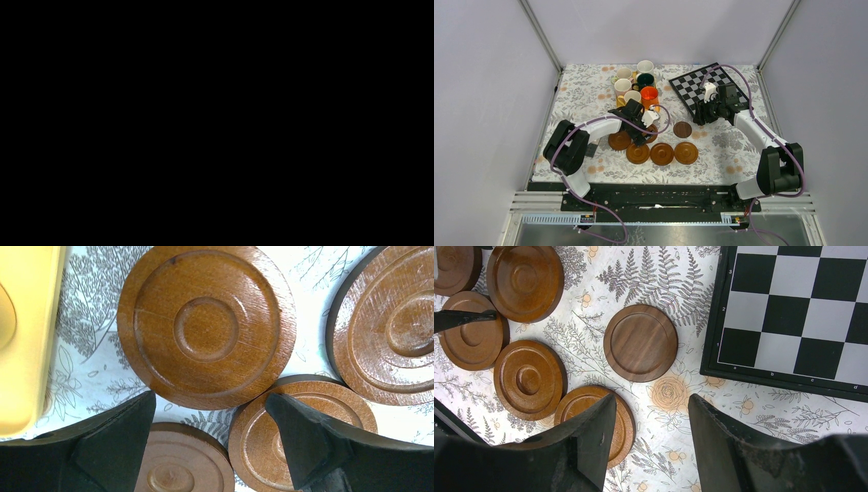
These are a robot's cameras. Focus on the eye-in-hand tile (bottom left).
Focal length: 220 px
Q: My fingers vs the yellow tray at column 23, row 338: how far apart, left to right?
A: left by 12.9 centimetres
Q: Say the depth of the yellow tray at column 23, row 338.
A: around 14.7 centimetres
